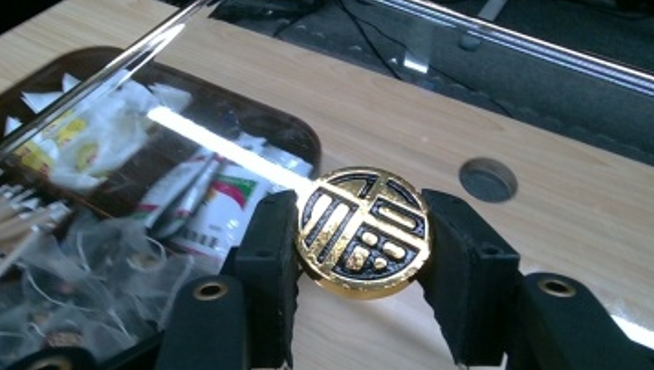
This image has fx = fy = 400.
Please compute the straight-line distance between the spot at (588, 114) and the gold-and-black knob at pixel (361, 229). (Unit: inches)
61 in.
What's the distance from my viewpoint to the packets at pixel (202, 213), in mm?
265 mm.
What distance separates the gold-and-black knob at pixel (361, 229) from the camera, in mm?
91 mm.
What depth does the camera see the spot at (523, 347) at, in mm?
68 mm.
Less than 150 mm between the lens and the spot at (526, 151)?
No.
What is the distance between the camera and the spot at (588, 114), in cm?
135 cm.
